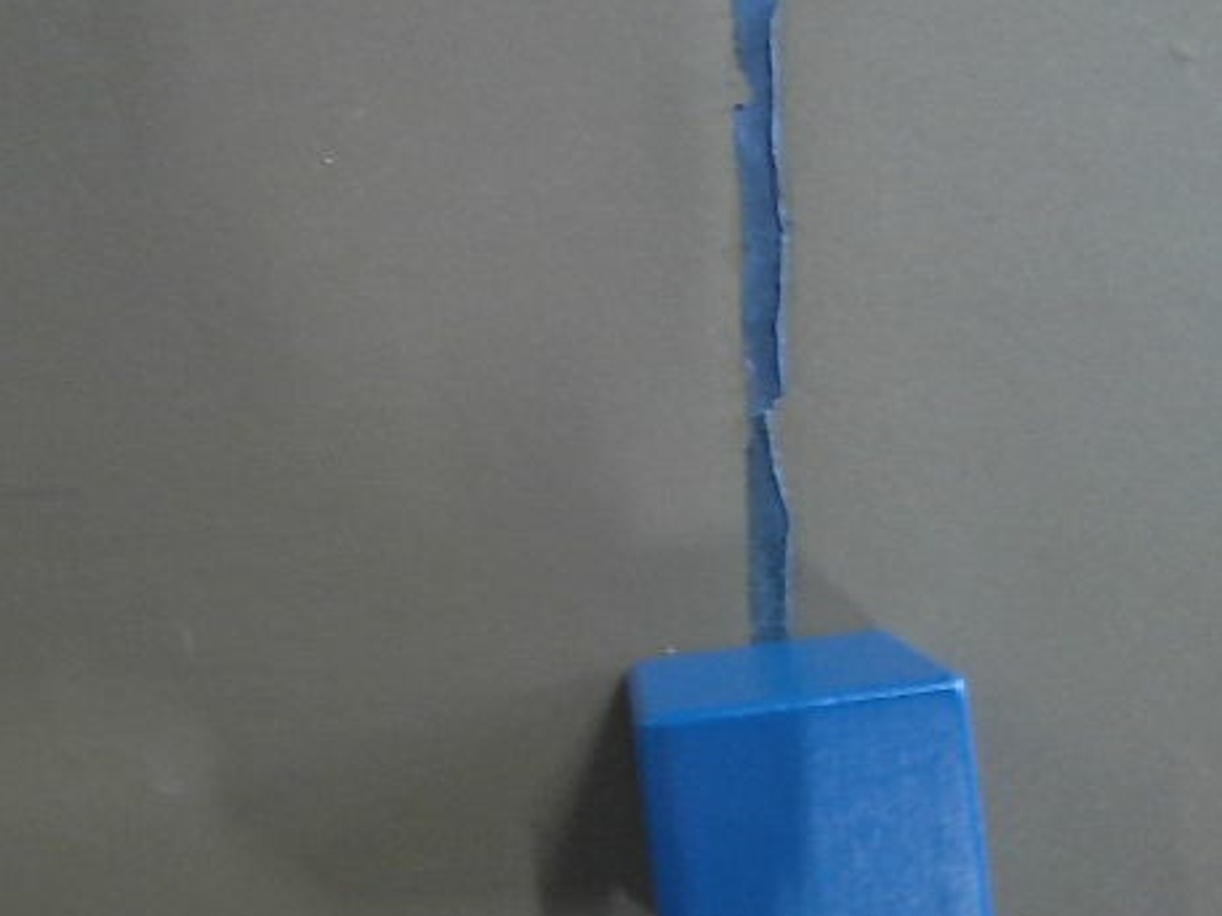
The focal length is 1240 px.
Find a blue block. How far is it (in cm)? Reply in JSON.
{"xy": [810, 770], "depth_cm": 18.4}
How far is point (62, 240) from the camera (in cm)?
23.0
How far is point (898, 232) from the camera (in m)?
0.233
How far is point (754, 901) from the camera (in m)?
0.184
